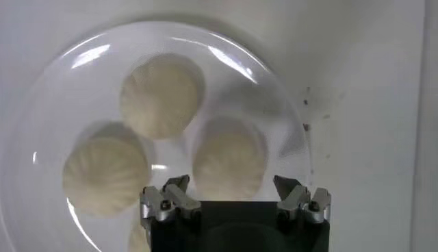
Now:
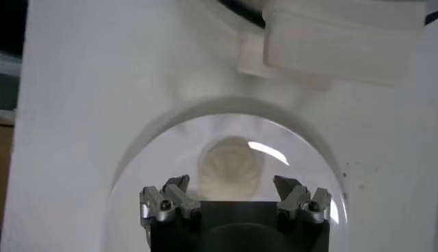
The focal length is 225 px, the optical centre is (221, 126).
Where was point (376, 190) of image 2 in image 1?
[345, 118]
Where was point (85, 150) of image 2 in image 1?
out of view
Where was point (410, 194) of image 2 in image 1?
[386, 121]
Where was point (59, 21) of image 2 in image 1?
out of view
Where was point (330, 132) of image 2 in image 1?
[285, 50]
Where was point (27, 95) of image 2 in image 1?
out of view
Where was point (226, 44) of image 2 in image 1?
out of view
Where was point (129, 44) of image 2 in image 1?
out of view
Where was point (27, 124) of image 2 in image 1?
out of view
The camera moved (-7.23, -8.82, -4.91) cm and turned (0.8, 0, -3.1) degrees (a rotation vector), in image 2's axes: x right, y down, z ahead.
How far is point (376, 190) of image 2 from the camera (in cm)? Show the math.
Match in image 1: (345, 118)
Lens distortion: small
Corrected for the turn = (345, 118) rotated by (-0.8, 0, 3.1) degrees = (345, 128)
Disparity in y = 128 − 190 = -62 px
Pixels from centre = 128 − 126 = 2 px
Depth = (focal length × move down − pixels from centre × move ahead) ÷ disparity = (225 × (-8.82) − 2 × (-4.91)) ÷ (-62) = (-1984.5 − (-9.82)) ÷ (-62) = -1974.68 ÷ (-62) = 31.8 cm
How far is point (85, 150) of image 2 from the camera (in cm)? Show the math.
Match in image 1: out of view, so can't triangulate
Depth by eye ≈ 28.6 cm
